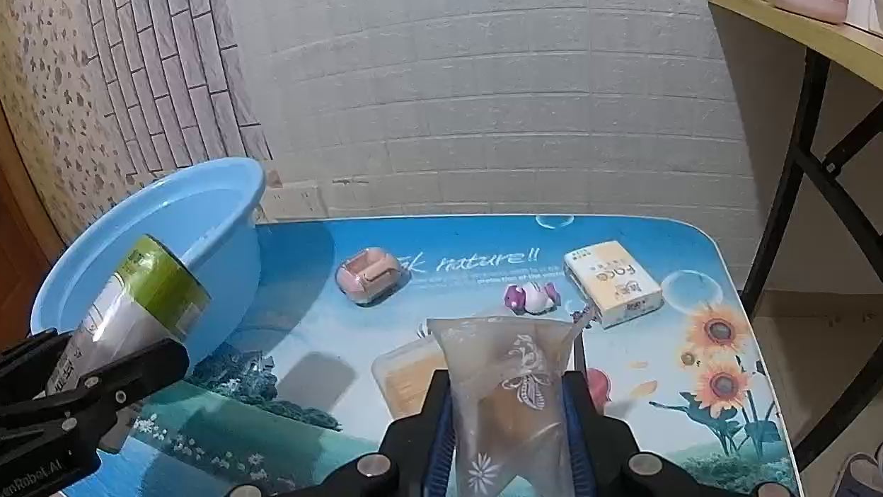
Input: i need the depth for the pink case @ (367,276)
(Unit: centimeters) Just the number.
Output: 31
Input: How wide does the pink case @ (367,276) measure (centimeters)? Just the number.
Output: 5
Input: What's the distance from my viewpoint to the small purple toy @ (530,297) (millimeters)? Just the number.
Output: 293
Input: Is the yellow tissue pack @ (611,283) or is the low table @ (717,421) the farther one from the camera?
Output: yellow tissue pack
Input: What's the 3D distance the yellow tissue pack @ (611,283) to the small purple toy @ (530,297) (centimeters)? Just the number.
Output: 6
